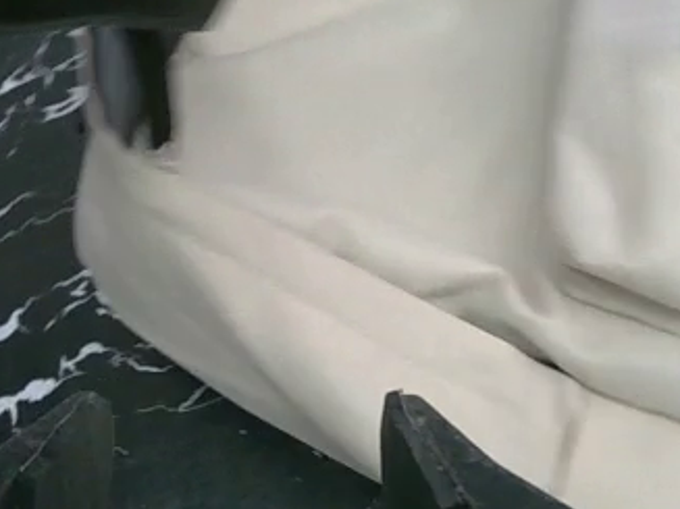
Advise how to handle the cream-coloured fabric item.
Pinch a fold or an edge of the soft material firmly between the gripper's jaws and lift slowly so it doesn't slip.
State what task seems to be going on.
A gripper seems to be approaching or handling a soft cream fabric item, though the exact goal isn't clear.
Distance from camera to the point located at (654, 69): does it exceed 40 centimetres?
no
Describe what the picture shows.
A creased, cream-coloured fabric item lies on a black surface with white marble-like veins, with dark gripper fingers at the bottom and a dark object at the upper left.
